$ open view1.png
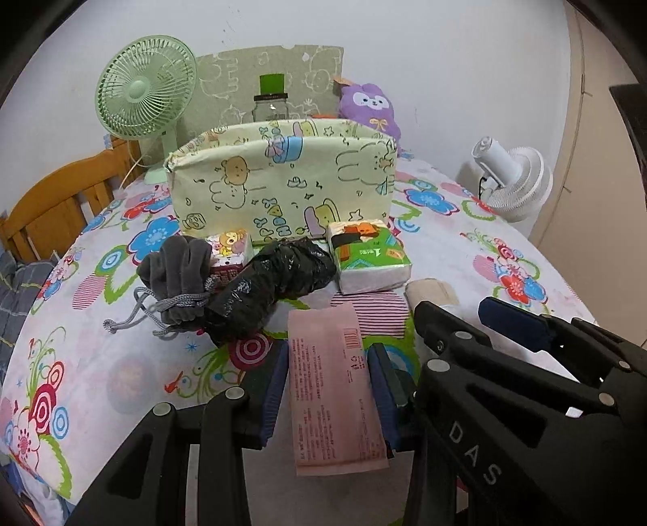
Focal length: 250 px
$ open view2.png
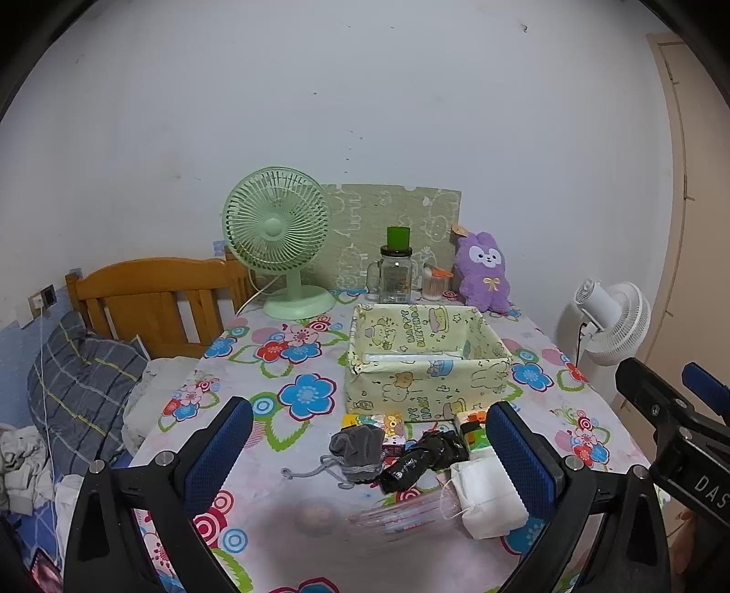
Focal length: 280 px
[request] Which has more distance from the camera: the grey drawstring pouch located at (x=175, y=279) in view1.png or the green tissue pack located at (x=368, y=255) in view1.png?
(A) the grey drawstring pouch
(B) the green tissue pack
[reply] (B)
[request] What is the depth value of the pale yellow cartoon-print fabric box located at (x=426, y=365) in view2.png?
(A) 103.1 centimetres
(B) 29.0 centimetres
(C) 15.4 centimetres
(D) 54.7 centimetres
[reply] (B)
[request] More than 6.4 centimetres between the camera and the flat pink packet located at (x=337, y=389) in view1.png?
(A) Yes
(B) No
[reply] (A)
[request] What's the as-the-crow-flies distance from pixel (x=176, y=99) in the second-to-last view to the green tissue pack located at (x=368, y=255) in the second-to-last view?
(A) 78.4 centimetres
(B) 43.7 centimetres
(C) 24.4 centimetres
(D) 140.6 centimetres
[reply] (B)
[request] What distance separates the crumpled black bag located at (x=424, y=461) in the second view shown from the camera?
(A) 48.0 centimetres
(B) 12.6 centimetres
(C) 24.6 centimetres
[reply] (C)
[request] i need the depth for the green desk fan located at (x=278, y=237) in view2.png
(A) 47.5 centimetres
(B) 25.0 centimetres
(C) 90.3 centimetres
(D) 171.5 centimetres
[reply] (A)
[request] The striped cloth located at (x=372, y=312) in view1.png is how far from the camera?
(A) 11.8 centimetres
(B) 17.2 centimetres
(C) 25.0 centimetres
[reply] (B)
